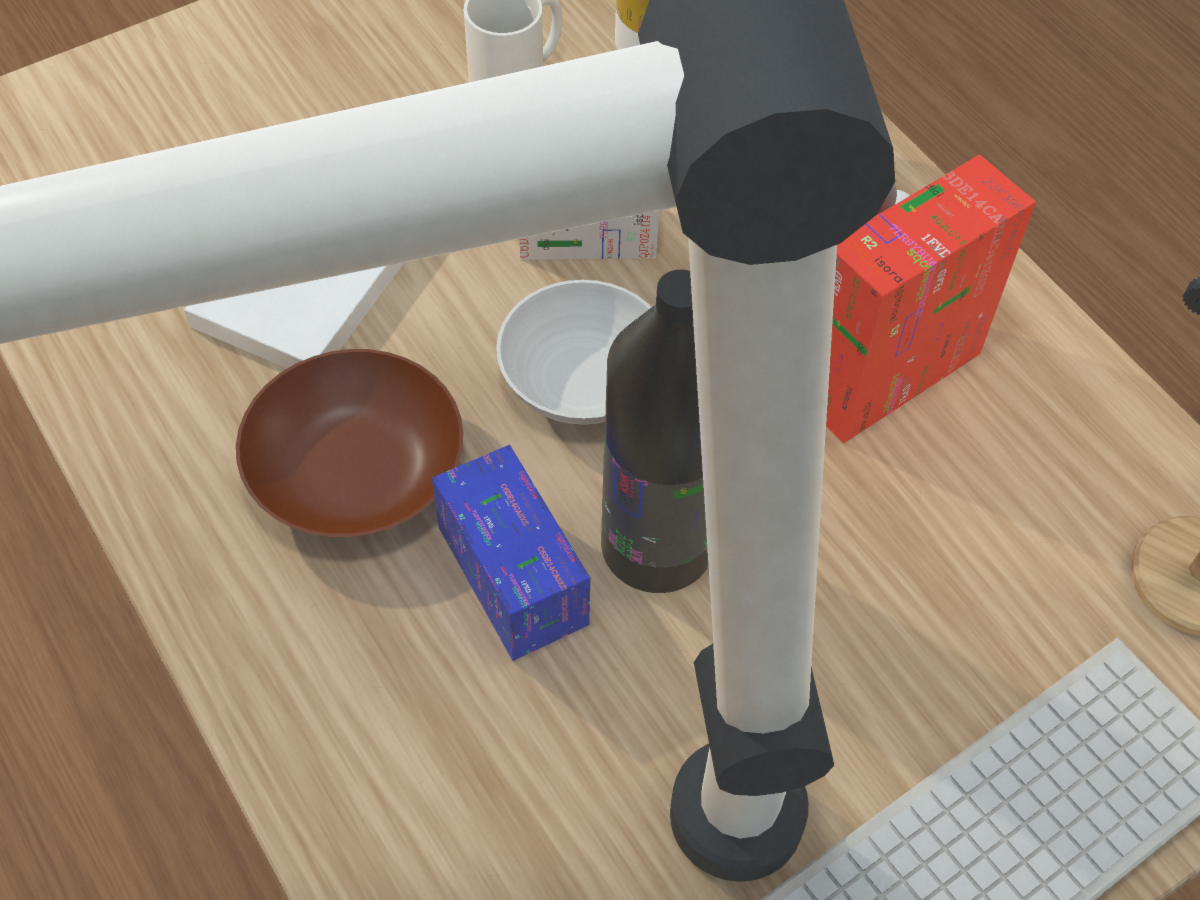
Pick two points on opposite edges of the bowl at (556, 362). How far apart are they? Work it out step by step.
Actual span ≈ 12.2 cm
Opposite edges: (537, 411), (590, 280)
Span in pixels = √((590 - 537)² + (411 - 280)²) = 141 px
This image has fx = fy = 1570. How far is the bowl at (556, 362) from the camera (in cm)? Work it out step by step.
Distance = focal length × actual span / span in pixels = 1570 × 12.2 / 141 = 135.8 cm
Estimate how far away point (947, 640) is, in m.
1.174
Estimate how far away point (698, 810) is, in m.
1.061
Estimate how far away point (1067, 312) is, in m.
1.348
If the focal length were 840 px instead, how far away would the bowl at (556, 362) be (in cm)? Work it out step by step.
Distance = focal length × actual span / span in pixels = 840 × 12.2 / 141 = 72.7 cm
